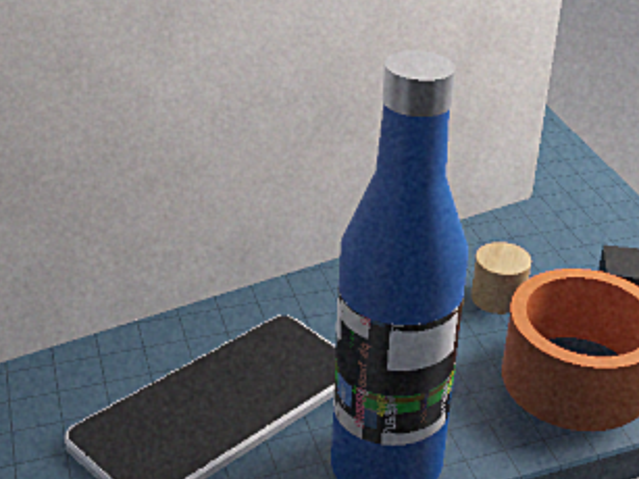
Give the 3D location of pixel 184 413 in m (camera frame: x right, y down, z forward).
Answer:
(-0.070, 0.093, 0.574)

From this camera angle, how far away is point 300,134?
640mm

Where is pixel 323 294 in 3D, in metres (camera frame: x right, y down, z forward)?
(0.004, 0.036, 0.675)

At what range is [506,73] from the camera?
70.1 cm

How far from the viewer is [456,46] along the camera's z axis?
0.666 metres

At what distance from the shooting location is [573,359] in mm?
548

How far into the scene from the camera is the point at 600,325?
62.7 cm

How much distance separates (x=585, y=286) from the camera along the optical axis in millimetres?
616

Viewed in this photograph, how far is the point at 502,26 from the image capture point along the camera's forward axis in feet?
2.218

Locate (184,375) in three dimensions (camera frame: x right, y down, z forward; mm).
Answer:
(-73, 76, 598)

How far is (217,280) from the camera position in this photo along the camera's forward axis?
0.668 metres

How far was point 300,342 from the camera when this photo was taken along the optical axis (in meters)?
0.622
